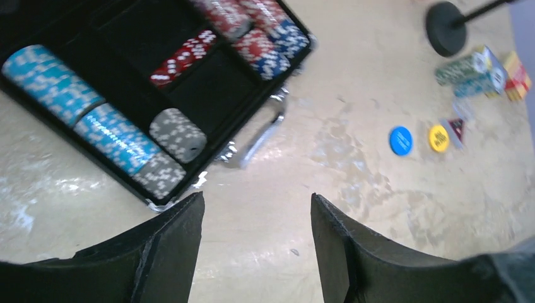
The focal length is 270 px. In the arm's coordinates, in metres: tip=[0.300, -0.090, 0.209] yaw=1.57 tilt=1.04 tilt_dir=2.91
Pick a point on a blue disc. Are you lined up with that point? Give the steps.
Blue disc: at (400, 134)
Spot straight below the gripper: (203, 196)
Error right in the image ~ 0.324 m
Error up in the image ~ 0.106 m
Image right, in the arm's axes = (cos(yaw), sin(yaw)) = (cos(1.57), sin(1.57)) = (0.001, 1.000)
Image up, in the arm's axes = (-sin(yaw), cos(yaw)) = (-1.000, 0.001)
Move = error right * image right + error up * image up = 0.324 * (0.001, 1.000) + 0.106 * (-1.000, 0.001) = (-0.106, 0.324) m
New position = tip + move = (0.300, -0.090) + (-0.106, 0.324) = (0.194, 0.234) m
Length of the move = sqrt((-0.106)**2 + 0.324**2) = 0.341 m
Lined up (within 0.02 m)? 0.341 >= 0.02, so no
